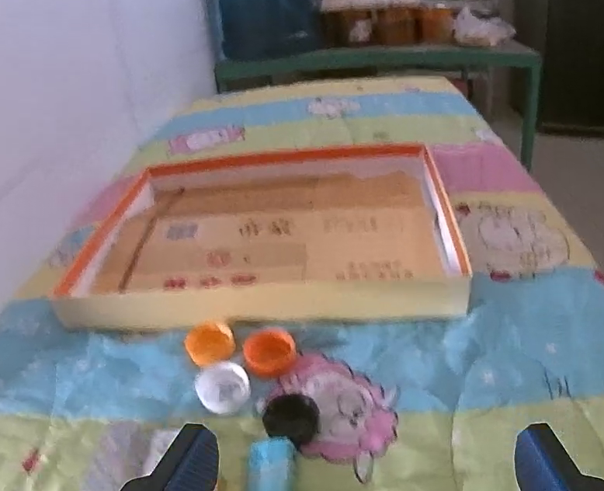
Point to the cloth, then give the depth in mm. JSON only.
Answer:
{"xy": [533, 393], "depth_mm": 237}

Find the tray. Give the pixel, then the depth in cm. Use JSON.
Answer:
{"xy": [262, 308], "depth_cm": 30.6}

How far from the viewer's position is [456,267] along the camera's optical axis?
1.058ft

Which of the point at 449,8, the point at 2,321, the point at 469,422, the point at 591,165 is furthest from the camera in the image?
the point at 591,165

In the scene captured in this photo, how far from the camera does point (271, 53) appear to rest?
3.734ft

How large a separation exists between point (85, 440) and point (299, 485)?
0.134 m

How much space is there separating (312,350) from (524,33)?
2195 millimetres

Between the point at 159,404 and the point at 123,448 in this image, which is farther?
the point at 159,404

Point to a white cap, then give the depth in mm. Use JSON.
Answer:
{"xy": [222, 387], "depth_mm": 269}

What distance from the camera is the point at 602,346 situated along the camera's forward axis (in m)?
0.257

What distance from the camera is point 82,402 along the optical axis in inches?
10.77

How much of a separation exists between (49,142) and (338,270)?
0.359 meters

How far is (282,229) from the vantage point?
0.404m

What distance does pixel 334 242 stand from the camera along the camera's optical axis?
0.382 metres

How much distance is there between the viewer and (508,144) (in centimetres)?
188.8

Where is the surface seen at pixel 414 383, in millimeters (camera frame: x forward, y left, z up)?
(257, -63, -77)

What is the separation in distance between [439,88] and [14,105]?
0.663 metres

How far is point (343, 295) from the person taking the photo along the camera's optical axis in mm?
296

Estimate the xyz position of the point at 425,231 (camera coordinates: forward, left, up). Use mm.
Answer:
(384, -100, 13)

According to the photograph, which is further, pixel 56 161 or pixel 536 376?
pixel 56 161

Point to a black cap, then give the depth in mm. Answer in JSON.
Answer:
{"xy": [289, 416], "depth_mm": 238}
